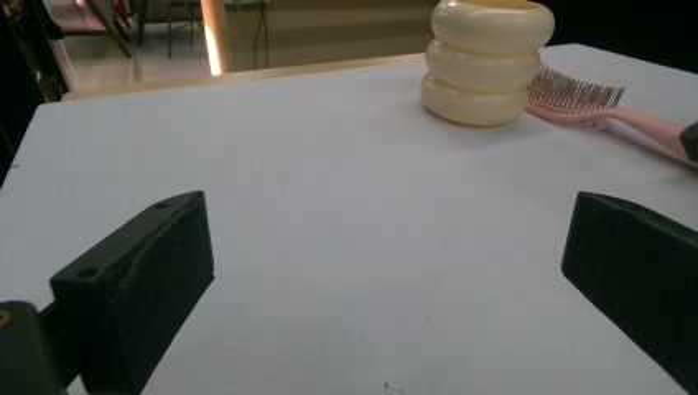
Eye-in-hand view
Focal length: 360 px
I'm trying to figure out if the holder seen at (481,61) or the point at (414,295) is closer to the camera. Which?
The point at (414,295).
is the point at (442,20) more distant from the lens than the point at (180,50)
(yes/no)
No.
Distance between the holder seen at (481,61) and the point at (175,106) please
29.4cm.
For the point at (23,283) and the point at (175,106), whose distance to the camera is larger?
The point at (175,106).
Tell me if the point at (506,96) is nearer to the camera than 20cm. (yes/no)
No.
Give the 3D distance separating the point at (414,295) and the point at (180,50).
332.7cm.
